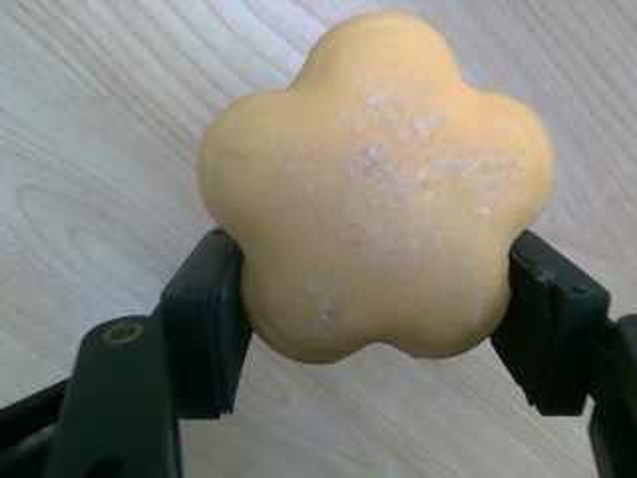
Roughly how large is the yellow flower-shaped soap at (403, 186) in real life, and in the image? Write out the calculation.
True span ≈ 5.8 cm
Edges: (245, 307), (514, 102)
Span in pixels = √((514 − 245)² + (307 − 102)²) = 338 px
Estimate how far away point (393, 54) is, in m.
0.064
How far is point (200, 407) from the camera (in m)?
0.070
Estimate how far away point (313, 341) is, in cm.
7.3
